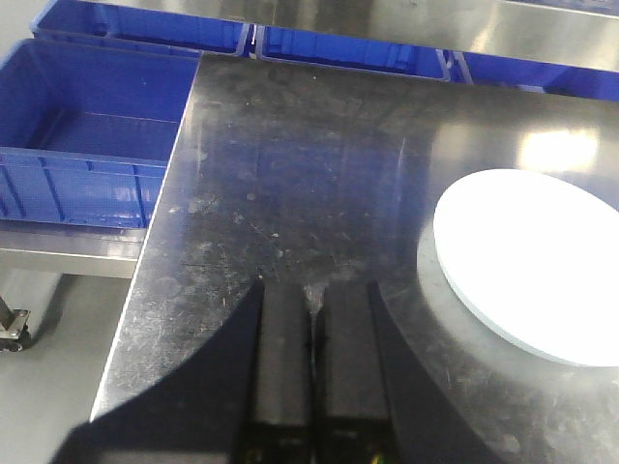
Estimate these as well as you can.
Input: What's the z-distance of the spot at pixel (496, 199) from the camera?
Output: approximately 41.7 centimeters
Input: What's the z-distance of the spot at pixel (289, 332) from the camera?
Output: approximately 9.6 centimeters
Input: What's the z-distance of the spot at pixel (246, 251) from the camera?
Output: approximately 35.2 centimeters
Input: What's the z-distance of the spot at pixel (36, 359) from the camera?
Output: approximately 108.7 centimeters
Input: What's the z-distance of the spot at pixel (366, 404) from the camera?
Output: approximately 7.6 centimeters
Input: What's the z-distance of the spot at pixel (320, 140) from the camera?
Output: approximately 45.0 centimeters
